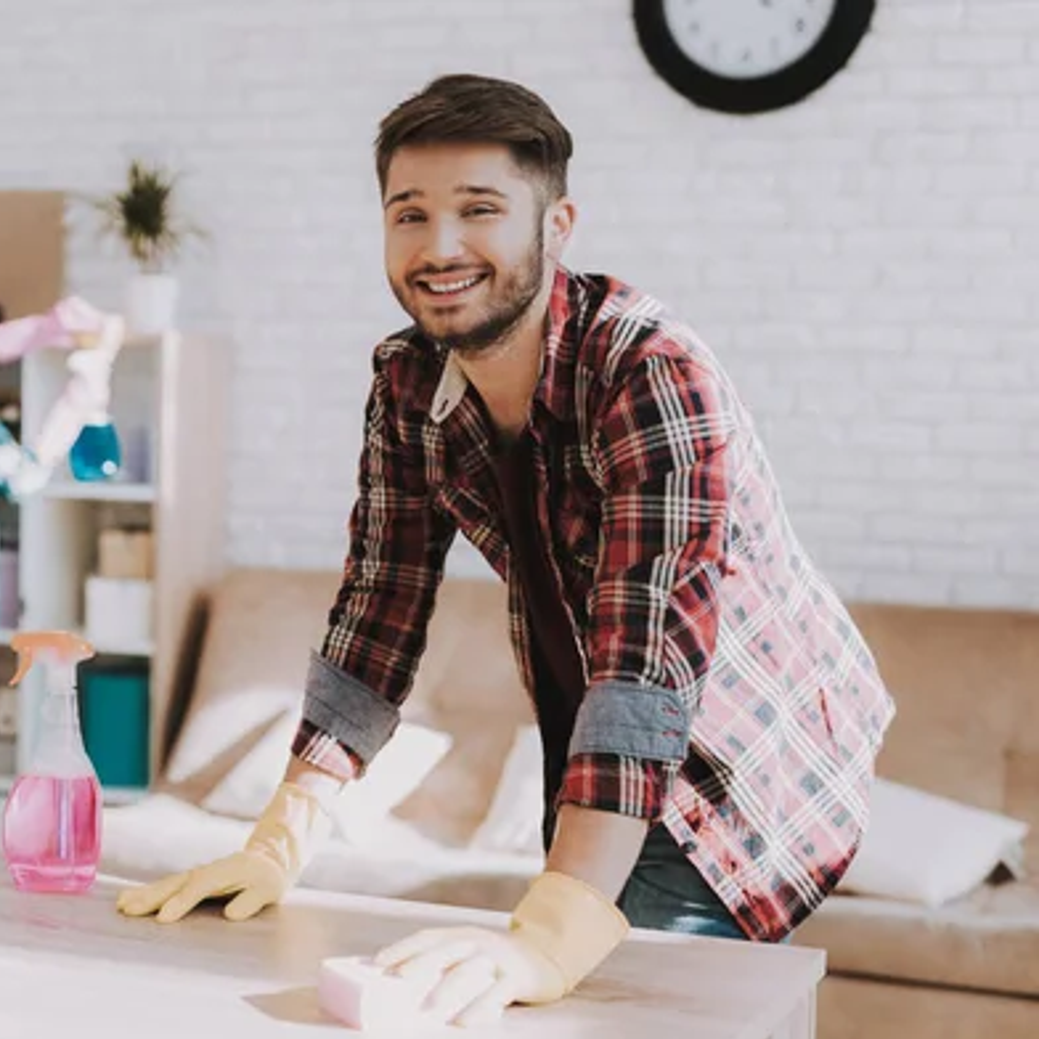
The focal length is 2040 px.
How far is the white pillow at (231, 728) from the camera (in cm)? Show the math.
Opposite edges: (165, 774), (301, 693)
Actual size ≈ 34.8 cm
Apparent size = √((301 − 165)² + (774 − 693)²) = 158 px
Depth = focal length × actual size ÷ apparent size = 2040 × 34.8 ÷ 158 = 449.3 cm
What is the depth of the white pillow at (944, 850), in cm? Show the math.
Opposite edges: (865, 827), (1022, 874)
Actual size ≈ 29.2 cm
Apparent size = √((1022 − 865)² + (874 − 827)²) = 164 px
Depth = focal length × actual size ÷ apparent size = 2040 × 29.2 ÷ 164 = 363.2 cm
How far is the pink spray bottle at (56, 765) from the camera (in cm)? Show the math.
Opposite edges: (51, 630), (51, 892)
Actual size ≈ 26.6 cm
Apparent size = 892 − 630 = 262 px
Depth = focal length × actual size ÷ apparent size = 2040 × 26.6 ÷ 262 = 207.1 cm
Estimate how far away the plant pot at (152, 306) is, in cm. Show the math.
Opposite edges: (151, 272), (151, 334)
Actual size ≈ 14.0 cm
Apparent size = 334 − 272 = 62 px
Depth = focal length × actual size ÷ apparent size = 2040 × 14.0 ÷ 62 = 460.6 cm
